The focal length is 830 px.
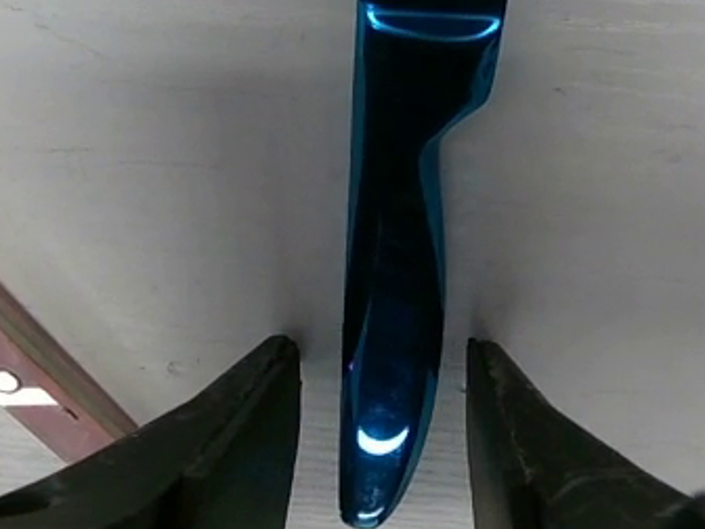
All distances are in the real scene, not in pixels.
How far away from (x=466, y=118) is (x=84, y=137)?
2.28 inches

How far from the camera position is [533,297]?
0.138 m

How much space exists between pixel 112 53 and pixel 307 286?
49 millimetres

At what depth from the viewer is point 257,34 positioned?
0.115 meters

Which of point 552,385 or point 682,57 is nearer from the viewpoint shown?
point 682,57

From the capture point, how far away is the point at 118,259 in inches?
5.62

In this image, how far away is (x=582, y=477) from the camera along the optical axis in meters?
0.082

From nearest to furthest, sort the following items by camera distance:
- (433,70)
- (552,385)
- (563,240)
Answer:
(433,70), (563,240), (552,385)

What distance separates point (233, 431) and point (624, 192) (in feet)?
0.223

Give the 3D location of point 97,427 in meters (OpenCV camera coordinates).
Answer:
(-0.048, 0.031, 0.160)

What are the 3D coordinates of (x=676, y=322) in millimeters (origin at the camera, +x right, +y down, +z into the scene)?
(56, 10, 138)

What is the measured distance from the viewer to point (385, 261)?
129 mm

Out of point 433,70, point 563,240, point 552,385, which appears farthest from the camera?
point 552,385

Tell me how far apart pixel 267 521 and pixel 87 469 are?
0.039 m

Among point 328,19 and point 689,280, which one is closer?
point 328,19

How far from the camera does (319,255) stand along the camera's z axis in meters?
0.138

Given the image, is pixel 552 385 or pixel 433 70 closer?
pixel 433 70

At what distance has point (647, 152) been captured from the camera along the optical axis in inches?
4.68

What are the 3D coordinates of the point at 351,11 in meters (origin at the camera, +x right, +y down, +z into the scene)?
(0.000, -0.034, 0.111)

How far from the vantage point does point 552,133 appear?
0.119 m

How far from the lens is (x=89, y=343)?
156 millimetres
